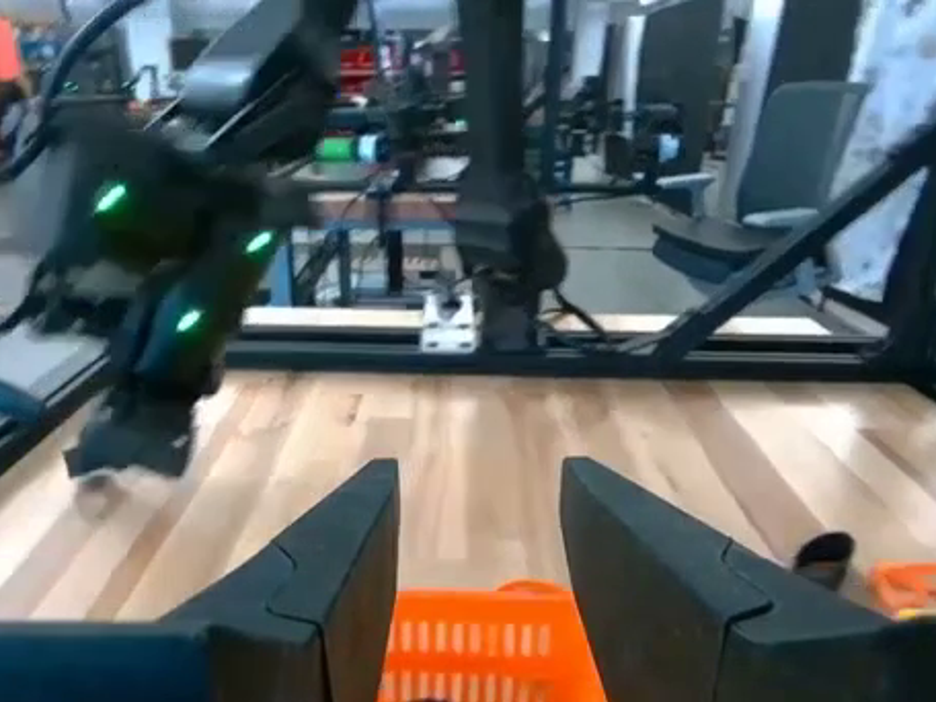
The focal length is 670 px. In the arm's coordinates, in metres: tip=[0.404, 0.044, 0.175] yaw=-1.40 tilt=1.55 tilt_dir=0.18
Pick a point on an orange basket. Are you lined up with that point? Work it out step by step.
Orange basket: at (489, 653)
Going straight down, the gripper lands: below the image
Gap right in the image ≈ 0.012 m
Gap up in the image ≈ 0.119 m
Image right, in the arm's axes = (cos(yaw), sin(yaw)) = (cos(-1.40), sin(-1.40)) = (0.170, -0.985)
Image up, in the arm's axes = (-sin(yaw), cos(yaw)) = (0.985, 0.170)
Move = gap right × image right + gap up × image up = 0.012 × (0.170, -0.985) + 0.119 × (0.985, 0.170) = (0.119, 0.008) m
Target = tip + move = (0.404, 0.044) + (0.119, 0.008) = (0.523, 0.052) m
Distance to move = √(0.119² + 0.008²) = 0.119 m
Lined up (within 0.02 m)? 0.119 ≥ 0.02, so no
